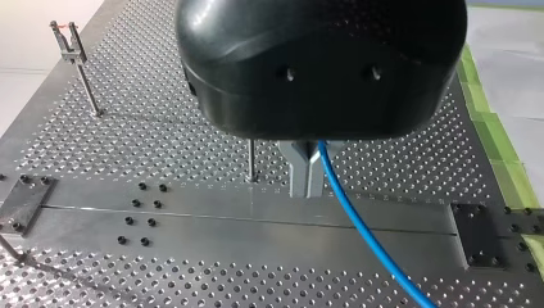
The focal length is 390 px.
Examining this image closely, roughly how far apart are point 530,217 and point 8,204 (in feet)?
2.416

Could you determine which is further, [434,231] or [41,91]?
[41,91]

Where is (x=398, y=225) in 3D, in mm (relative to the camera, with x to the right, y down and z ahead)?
(171, 83, 546)

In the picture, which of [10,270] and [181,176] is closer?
[10,270]

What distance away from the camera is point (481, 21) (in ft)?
3.106

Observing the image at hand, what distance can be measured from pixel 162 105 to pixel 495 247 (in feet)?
1.871

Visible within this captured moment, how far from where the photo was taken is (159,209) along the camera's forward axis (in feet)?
1.800

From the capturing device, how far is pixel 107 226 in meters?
0.528

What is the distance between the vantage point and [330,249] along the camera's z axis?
0.517 m

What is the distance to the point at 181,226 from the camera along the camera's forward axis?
532 millimetres

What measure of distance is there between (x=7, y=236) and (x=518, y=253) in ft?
2.226

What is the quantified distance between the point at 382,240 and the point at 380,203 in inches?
2.45

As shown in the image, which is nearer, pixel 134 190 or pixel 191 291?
pixel 191 291

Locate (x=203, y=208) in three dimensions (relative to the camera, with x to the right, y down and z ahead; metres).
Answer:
(-0.104, 0.060, 0.553)

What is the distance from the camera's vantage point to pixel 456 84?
2.520ft

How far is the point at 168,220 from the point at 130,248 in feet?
0.200

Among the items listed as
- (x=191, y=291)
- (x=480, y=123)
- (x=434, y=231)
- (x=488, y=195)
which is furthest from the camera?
(x=480, y=123)

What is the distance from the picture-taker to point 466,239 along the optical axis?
1.736 ft

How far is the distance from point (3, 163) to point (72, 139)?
103 millimetres

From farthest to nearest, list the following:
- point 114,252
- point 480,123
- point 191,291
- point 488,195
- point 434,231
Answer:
1. point 480,123
2. point 488,195
3. point 434,231
4. point 114,252
5. point 191,291

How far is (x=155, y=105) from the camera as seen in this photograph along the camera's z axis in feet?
2.289

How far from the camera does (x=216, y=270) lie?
49.2cm

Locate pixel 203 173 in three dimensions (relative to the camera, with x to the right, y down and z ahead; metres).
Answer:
(-0.112, 0.012, 0.597)
